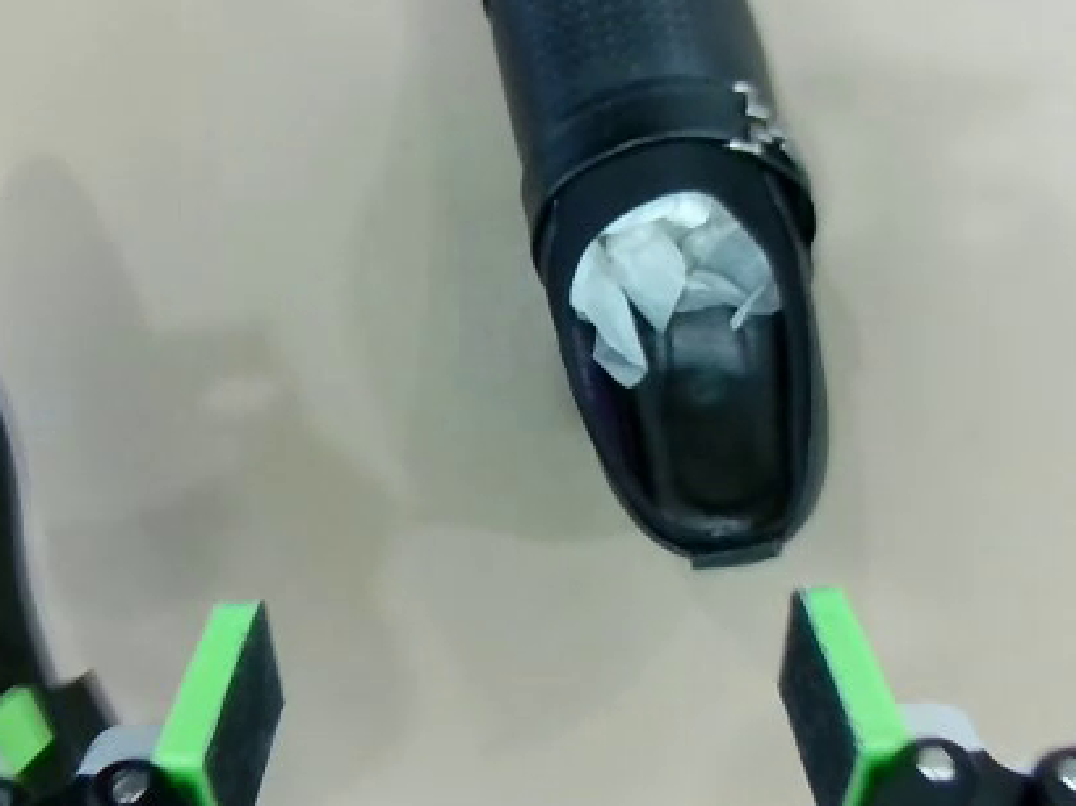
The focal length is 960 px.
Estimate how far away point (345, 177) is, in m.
0.35
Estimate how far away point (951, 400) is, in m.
0.33
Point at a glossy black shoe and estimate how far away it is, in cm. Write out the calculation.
Location: (618, 11)
Endpoints: (524, 194), (779, 130)
Size in pixels = sqrt((779 - 524)^2 + (194 - 130)^2) = 263 px
True size: about 7.4 cm
Distance = focal length * true size / size in pixels = 960 * 7.4 / 263 = 27.0 cm
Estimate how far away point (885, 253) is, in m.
0.33
